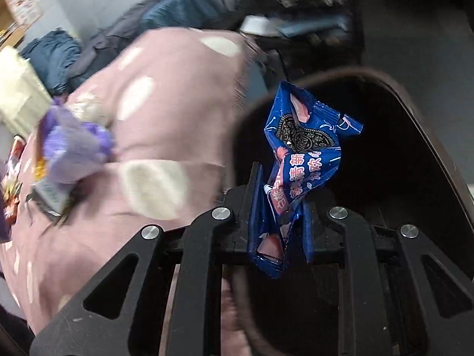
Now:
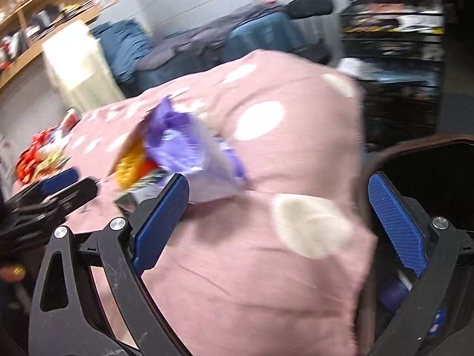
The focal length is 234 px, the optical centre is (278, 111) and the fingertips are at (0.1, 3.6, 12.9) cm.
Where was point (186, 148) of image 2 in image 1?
[61, 137]
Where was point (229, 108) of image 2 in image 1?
[116, 94]
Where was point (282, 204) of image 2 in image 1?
[127, 170]
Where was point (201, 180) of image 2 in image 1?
[68, 162]
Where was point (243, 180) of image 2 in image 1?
[106, 154]
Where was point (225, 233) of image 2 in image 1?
[97, 205]
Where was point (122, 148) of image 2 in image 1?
[35, 153]
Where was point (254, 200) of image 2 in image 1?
[111, 170]
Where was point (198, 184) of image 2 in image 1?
[67, 166]
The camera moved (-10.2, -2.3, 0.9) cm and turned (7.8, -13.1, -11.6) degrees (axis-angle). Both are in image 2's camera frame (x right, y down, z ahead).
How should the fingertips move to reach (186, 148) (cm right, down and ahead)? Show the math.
Match in image 1: (61, 137)
Lens distortion: too large to triangulate
Depth by eye ≈ 18.7 cm
Right of the camera ≈ -7.9 cm
Down from the camera ≈ 3.1 cm
Offset = (right, down, depth) − fingertips = (-7.9, 3.1, 18.7) − (0.1, 3.6, 12.9) = (-8.0, -0.5, 5.8) cm
If I closed now, would that point be between the fingertips? no
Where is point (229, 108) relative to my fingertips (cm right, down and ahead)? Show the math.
Match in image 1: (116, 94)
Lens distortion: too large to triangulate
Depth by eye ≈ 36.1 cm
Right of the camera ≈ -7.8 cm
Down from the camera ≈ -0.5 cm
Offset = (right, down, depth) − fingertips = (-7.8, -0.5, 36.1) − (0.1, 3.6, 12.9) = (-7.9, -4.1, 23.2) cm
If I closed now, would that point be between the fingertips? no
